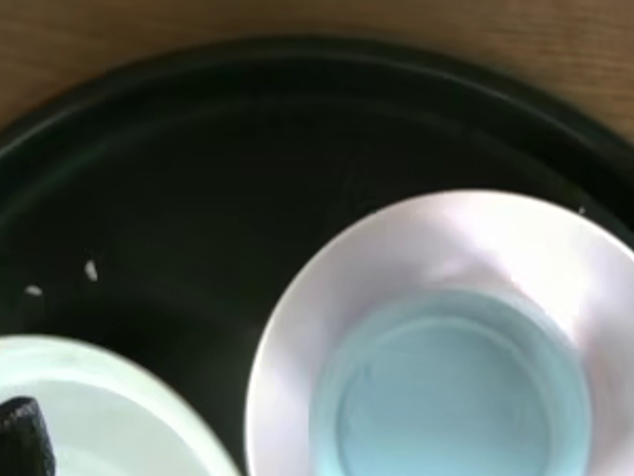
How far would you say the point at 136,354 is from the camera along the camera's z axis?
0.833 feet

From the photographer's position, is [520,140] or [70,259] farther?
[70,259]

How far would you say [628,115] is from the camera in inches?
9.04

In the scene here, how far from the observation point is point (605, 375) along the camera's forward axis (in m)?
0.191

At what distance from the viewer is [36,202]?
0.274 meters

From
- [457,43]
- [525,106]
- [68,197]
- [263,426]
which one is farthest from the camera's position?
[68,197]

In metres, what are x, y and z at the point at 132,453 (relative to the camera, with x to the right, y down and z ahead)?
(-0.062, 0.072, 0.243)

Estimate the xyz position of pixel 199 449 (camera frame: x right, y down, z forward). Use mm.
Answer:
(-38, 70, 237)

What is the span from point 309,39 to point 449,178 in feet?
0.232

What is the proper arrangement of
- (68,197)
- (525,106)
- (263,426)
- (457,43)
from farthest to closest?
(68,197) > (457,43) > (525,106) > (263,426)

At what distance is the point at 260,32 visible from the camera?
27.1 centimetres

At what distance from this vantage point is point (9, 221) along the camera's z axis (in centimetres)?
27.5

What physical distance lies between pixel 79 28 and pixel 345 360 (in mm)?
185

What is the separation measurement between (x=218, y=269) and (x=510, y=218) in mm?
111

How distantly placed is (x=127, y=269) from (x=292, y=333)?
0.087 meters

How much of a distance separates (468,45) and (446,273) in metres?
0.097

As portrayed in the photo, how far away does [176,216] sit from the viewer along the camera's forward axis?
26.0cm

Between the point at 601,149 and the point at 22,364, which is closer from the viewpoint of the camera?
the point at 601,149

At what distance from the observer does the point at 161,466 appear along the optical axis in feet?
0.785

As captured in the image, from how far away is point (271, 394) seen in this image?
0.199 m

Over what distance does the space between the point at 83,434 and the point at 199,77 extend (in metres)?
0.133

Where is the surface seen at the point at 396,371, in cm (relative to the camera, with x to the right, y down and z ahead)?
(2.5, 4.1, 21.3)

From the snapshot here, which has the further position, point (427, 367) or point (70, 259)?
point (70, 259)
